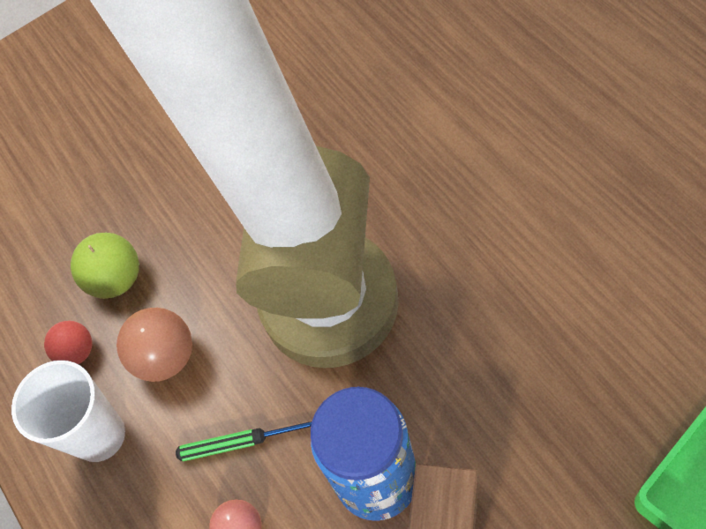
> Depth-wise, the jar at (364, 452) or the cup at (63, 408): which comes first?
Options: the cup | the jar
the jar
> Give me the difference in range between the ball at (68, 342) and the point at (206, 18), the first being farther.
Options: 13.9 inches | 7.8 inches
13.9 inches
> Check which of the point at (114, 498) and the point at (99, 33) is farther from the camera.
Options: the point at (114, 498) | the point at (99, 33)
the point at (99, 33)
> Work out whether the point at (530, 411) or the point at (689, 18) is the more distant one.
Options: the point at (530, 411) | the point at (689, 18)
the point at (689, 18)
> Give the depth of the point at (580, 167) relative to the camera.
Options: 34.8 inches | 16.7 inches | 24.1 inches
34.8 inches
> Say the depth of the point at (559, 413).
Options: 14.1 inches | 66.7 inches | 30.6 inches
30.6 inches
